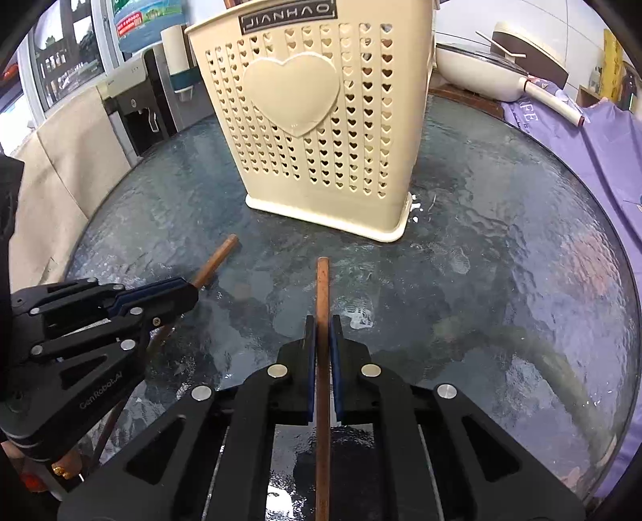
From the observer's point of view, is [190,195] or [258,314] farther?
[190,195]

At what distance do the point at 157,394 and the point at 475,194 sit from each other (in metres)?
0.30

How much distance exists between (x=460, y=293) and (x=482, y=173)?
170 millimetres

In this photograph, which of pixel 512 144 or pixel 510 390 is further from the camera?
pixel 512 144

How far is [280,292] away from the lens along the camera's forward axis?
0.498 feet

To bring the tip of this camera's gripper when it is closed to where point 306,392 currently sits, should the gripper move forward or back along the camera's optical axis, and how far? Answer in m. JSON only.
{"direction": "back", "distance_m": 0.057}

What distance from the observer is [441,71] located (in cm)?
48.7

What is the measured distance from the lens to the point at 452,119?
12.81 inches

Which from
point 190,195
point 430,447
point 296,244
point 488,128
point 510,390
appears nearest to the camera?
point 430,447

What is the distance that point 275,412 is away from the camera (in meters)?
0.07

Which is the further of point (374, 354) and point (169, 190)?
point (169, 190)

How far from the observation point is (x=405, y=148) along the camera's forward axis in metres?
0.11

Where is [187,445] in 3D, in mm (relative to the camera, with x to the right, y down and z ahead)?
(-34, 48, 43)

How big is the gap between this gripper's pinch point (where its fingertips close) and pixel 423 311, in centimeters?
6.0

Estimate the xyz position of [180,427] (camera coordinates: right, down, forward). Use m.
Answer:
(-0.041, 0.050, 0.051)

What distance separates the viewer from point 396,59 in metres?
0.07

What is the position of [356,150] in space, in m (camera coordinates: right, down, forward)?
(0.019, -0.059, 0.124)

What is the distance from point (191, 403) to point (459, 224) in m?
0.20

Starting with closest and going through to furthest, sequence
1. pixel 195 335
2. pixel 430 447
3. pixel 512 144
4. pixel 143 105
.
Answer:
1. pixel 430 447
2. pixel 195 335
3. pixel 512 144
4. pixel 143 105

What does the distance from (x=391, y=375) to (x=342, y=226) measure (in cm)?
11.7

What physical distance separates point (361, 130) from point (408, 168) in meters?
0.03

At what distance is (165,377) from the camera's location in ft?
0.39

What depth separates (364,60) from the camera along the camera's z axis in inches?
3.16

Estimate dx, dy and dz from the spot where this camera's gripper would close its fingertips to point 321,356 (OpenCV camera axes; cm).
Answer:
(-0.1, 1.1, -1.5)

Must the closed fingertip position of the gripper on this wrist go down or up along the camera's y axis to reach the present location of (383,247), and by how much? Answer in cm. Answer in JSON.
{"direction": "up", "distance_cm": 4.4}

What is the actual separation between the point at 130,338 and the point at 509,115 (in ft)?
2.52

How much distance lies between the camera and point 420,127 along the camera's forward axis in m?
0.11
